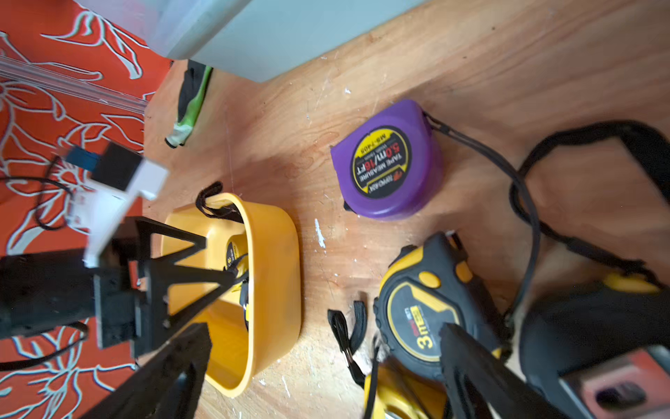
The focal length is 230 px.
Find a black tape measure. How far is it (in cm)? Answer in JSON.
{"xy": [431, 293], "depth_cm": 12.4}
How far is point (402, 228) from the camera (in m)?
0.174
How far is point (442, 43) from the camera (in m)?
0.162
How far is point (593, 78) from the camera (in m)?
0.114
